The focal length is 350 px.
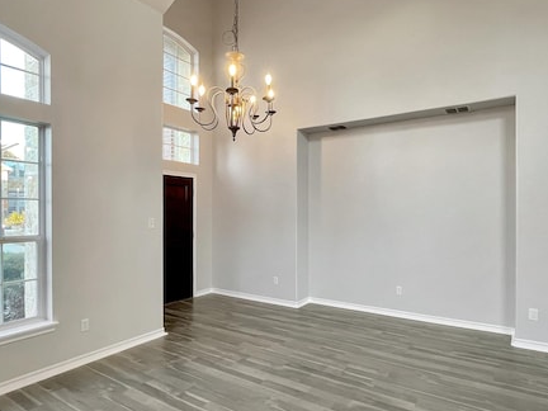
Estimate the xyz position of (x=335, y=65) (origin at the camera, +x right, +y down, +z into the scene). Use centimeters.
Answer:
(91, -204, 513)

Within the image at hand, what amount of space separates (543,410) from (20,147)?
4.84 metres

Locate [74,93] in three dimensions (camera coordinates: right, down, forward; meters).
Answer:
(-1.93, -1.09, 3.56)

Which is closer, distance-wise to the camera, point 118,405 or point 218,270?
point 118,405

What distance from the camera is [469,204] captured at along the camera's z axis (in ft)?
14.3

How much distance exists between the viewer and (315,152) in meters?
5.68

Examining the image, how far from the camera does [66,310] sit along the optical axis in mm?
3479

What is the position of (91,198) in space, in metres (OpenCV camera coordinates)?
(-1.83, -0.07, 3.68)

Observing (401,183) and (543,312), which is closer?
(543,312)

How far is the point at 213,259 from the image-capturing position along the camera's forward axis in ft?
21.3

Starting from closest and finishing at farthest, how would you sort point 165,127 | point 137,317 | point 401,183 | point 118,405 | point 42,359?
point 118,405, point 42,359, point 137,317, point 401,183, point 165,127

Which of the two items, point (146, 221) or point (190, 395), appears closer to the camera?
point (190, 395)

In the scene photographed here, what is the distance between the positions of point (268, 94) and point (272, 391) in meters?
2.65

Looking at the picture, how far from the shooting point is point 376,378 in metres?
3.07

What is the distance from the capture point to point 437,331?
4.25 metres

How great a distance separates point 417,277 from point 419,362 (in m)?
1.56

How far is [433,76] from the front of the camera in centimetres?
431

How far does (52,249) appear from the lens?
11.1ft

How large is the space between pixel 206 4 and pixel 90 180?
4.33 m

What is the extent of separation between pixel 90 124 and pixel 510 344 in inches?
200

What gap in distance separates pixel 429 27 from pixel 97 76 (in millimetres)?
3920

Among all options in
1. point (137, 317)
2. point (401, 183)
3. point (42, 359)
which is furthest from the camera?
point (401, 183)

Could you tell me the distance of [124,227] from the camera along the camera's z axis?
3.98 metres
